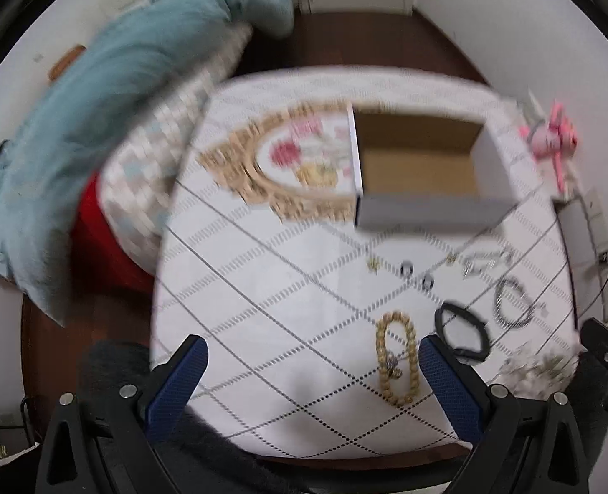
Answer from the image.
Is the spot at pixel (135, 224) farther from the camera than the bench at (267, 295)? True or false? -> true
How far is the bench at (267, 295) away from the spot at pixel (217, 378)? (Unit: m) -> Best guess: 0.108 m.
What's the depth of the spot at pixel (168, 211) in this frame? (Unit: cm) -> Approximately 31.7 cm.
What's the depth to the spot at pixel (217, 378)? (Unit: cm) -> It's about 23.6 cm away.
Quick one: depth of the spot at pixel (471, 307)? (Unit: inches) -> About 8.9 in.
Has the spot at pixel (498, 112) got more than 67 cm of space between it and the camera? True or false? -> false
